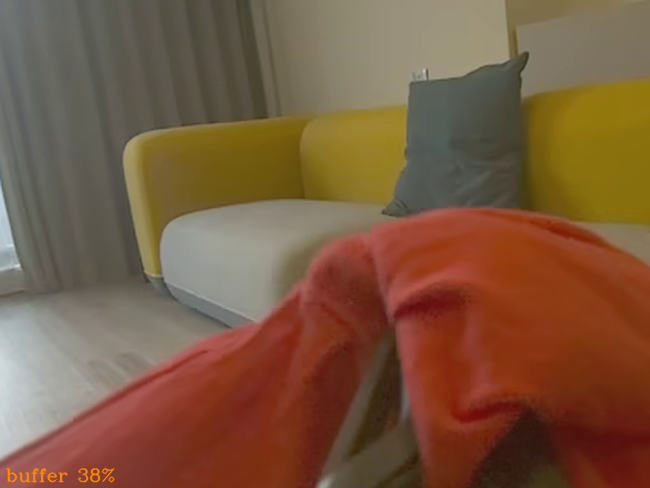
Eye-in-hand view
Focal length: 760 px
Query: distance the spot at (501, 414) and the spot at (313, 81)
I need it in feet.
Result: 11.9 feet
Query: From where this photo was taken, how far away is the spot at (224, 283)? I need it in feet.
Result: 7.8 feet
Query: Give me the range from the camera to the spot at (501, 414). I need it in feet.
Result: 0.3 feet
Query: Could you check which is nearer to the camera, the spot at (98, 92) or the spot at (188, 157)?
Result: The spot at (188, 157)
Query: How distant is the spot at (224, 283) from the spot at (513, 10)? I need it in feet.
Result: 4.1 feet
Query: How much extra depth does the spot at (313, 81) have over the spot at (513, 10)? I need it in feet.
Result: 4.0 feet
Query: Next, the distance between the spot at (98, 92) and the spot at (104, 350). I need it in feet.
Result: 5.2 feet
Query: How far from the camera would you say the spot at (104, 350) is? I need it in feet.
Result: 8.3 feet
